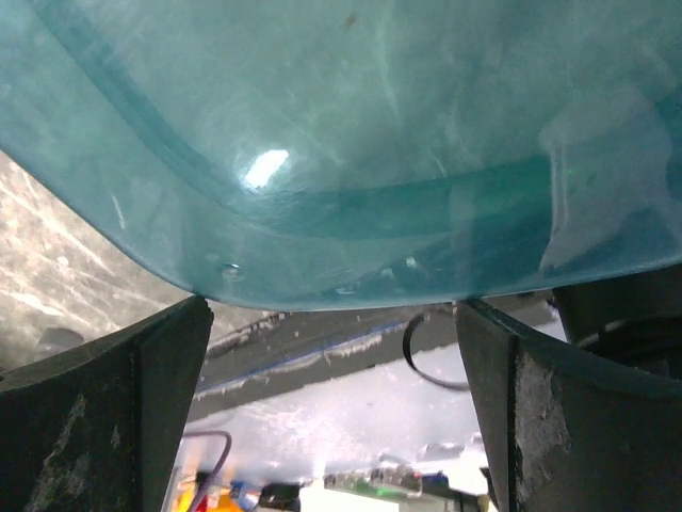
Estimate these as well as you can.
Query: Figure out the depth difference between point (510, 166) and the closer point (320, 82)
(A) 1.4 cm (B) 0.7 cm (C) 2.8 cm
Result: (C)
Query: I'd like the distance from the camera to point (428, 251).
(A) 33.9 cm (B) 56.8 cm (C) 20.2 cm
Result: (C)
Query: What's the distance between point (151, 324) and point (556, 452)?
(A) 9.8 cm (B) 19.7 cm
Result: (A)
